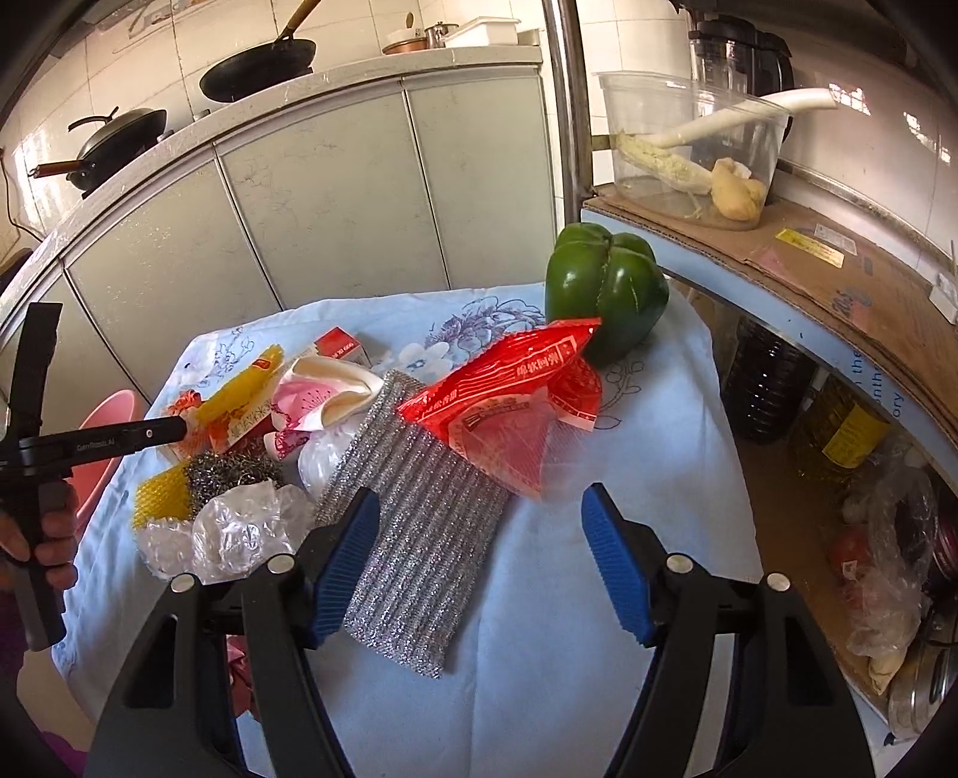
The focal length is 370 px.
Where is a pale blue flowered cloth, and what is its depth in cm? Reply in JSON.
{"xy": [537, 690], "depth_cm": 11.5}
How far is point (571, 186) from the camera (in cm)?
37.5
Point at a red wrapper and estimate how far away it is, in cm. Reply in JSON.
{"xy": [503, 409], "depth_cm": 15.3}
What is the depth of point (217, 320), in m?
0.60
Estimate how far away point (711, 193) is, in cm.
31.5
